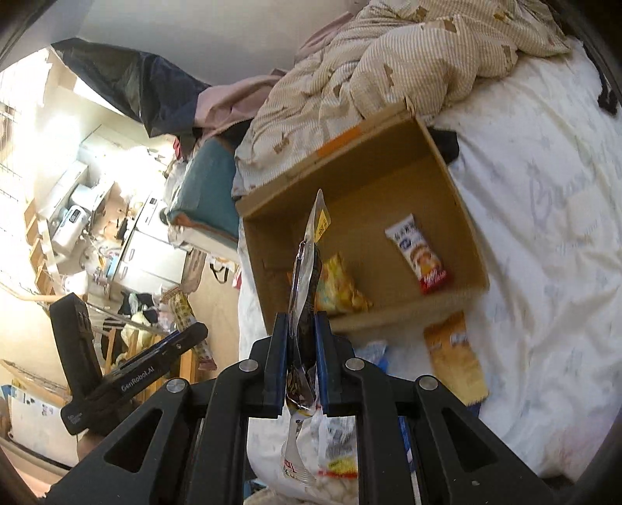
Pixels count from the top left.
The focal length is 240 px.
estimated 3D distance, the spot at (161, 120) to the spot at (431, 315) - 117.1cm.
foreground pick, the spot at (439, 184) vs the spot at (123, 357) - The spot at (439, 184).
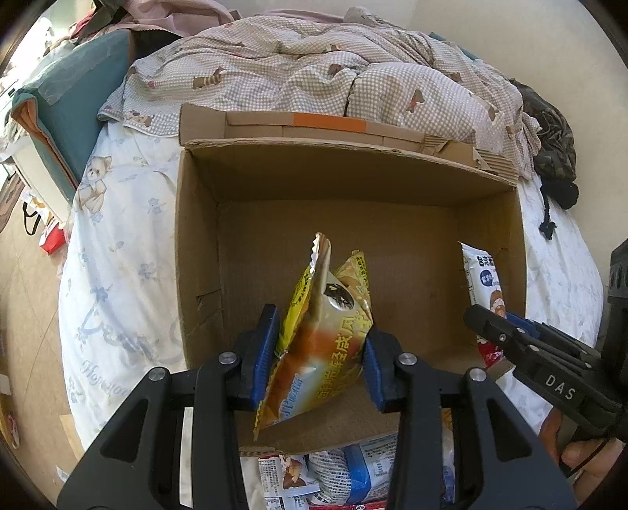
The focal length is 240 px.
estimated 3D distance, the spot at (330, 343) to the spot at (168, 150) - 38.3cm.
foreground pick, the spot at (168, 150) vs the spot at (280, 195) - The spot at (280, 195).
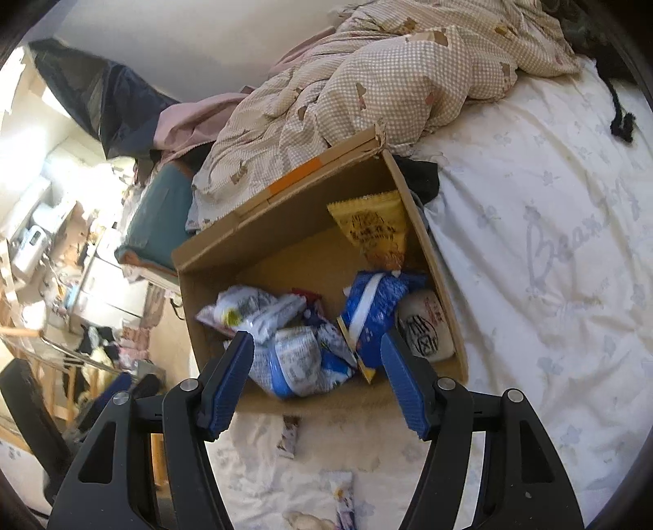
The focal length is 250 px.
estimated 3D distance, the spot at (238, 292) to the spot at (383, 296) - 17.2cm.
